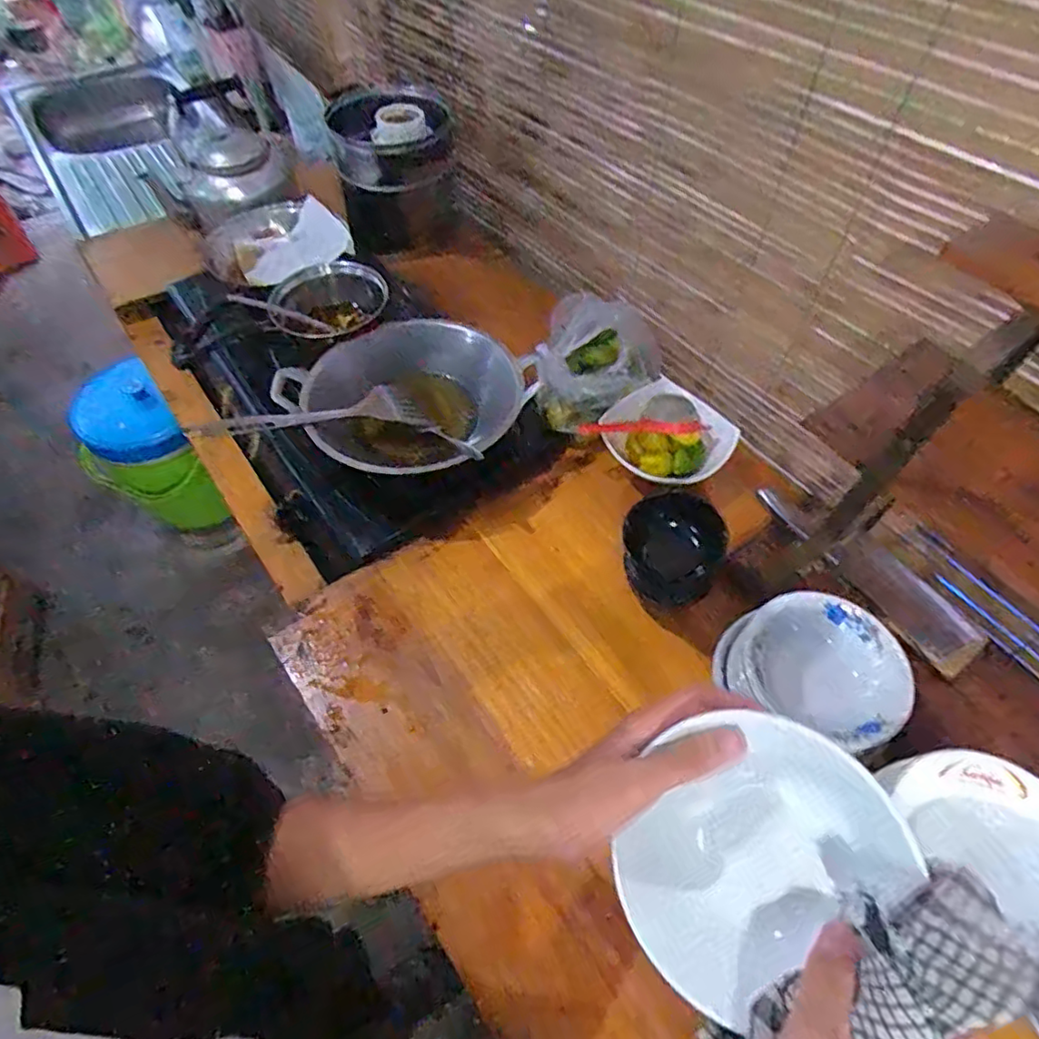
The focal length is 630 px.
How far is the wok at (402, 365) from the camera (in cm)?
87.2
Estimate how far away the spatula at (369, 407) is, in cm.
83.7
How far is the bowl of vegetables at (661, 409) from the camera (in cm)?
89.0
